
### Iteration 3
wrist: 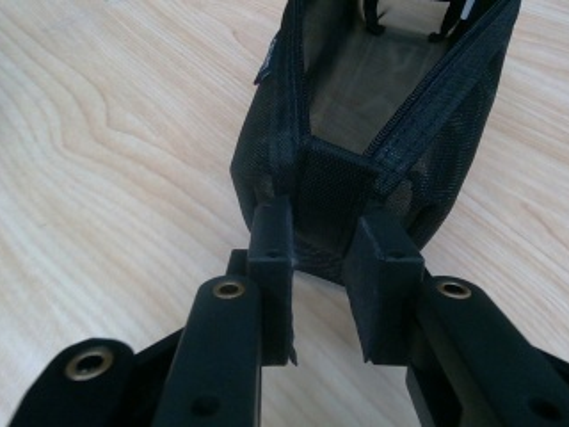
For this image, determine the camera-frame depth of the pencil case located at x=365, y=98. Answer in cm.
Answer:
21.4 cm.

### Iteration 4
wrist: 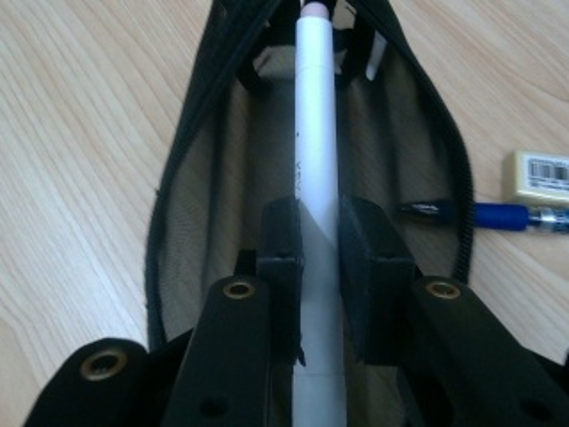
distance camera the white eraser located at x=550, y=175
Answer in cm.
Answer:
16.7 cm.
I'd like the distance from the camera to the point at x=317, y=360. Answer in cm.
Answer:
9.3 cm.

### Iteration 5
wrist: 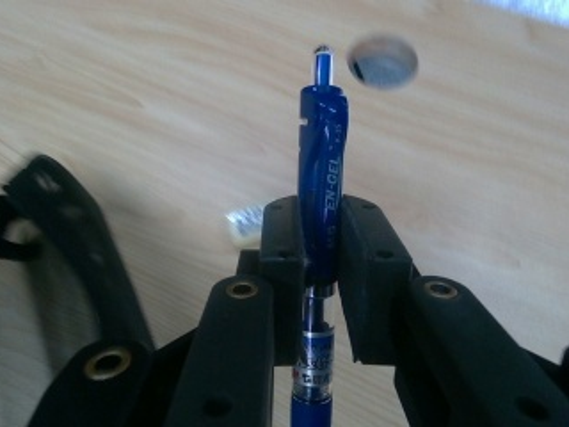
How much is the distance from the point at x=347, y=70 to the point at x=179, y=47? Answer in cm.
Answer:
12.9 cm.
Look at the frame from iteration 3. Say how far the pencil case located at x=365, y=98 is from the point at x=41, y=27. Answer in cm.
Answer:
23.7 cm.
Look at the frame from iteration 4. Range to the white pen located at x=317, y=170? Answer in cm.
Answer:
11.5 cm.

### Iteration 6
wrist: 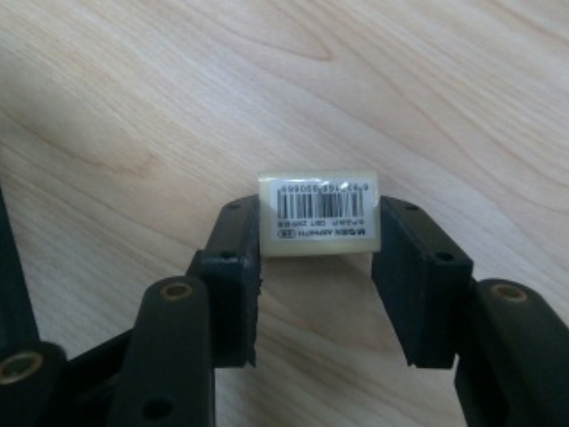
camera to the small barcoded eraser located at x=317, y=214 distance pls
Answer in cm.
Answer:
10.8 cm.
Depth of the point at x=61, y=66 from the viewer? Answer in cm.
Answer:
12.4 cm.
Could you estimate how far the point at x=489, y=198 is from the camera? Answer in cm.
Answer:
11.9 cm.
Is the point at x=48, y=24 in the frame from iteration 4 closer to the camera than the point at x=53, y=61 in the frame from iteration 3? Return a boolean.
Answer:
True
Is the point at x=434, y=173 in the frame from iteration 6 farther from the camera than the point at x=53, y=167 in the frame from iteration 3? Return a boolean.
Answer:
False
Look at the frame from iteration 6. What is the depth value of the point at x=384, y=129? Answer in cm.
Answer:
12.2 cm.
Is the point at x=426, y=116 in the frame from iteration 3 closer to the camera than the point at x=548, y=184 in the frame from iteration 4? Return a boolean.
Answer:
True
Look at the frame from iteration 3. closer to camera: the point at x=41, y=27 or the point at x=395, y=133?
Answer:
The point at x=395, y=133.
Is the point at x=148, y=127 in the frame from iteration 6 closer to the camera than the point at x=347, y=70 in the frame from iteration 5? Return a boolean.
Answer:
True
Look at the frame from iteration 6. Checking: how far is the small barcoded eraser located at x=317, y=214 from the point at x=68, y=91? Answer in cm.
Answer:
8.9 cm.
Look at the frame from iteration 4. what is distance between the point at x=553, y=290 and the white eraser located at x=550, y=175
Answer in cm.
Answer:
5.0 cm.
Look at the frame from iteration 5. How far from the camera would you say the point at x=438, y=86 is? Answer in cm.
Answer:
26.7 cm.
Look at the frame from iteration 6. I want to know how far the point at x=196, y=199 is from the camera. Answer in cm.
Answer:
11.7 cm.
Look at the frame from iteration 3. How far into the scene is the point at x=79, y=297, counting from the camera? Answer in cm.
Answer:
15.6 cm.
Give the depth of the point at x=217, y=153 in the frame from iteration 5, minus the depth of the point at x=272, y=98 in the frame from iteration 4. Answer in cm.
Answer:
5.8 cm.
